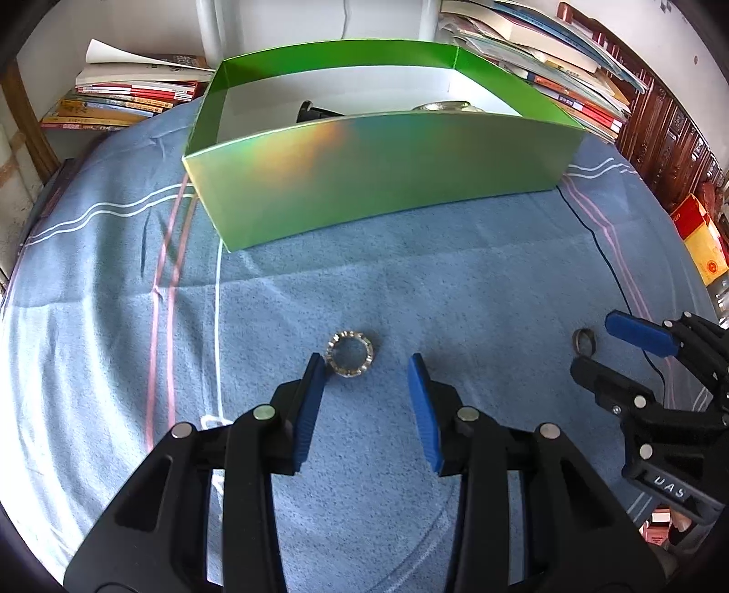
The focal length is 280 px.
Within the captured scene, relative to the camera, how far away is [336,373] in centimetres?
12.7

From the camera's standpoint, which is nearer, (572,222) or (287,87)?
(572,222)

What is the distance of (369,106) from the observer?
0.25 metres

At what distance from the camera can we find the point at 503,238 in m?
0.17

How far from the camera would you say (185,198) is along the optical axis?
180mm

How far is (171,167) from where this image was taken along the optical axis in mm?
199

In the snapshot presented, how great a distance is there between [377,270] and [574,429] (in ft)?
0.49

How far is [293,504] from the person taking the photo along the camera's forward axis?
95 mm

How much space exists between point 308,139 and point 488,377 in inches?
5.58

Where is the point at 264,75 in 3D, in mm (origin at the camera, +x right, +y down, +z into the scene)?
(-103, -219, 212)

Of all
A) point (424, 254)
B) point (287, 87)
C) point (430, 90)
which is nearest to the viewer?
point (424, 254)

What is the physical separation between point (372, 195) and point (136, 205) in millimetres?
207

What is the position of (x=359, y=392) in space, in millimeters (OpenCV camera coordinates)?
(-2, 48, 123)

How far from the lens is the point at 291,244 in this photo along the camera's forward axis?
0.529ft

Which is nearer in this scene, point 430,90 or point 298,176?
point 298,176

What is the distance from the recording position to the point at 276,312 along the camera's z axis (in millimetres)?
141

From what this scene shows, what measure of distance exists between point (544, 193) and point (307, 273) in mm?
213

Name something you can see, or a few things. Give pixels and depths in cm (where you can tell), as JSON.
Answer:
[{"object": "green box", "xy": [378, 182], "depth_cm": 14.6}, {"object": "silver beaded ring", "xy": [350, 355]}]
